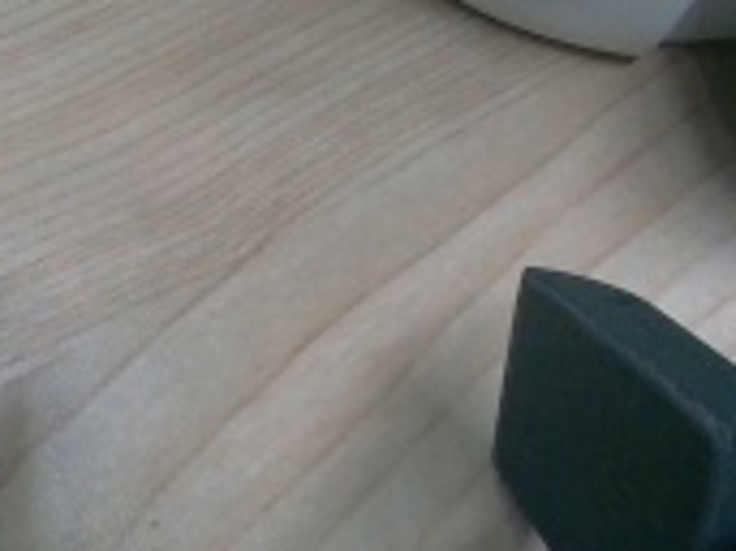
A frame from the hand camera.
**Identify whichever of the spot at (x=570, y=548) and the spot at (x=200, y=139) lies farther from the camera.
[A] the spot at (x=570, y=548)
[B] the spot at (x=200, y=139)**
B

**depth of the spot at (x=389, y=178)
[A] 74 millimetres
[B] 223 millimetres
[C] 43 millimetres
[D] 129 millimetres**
D

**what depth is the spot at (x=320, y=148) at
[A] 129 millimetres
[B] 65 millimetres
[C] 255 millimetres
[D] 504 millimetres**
A

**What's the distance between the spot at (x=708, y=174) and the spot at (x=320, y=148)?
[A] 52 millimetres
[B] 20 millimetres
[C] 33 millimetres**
A

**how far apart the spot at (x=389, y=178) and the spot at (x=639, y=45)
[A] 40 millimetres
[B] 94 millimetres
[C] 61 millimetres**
A

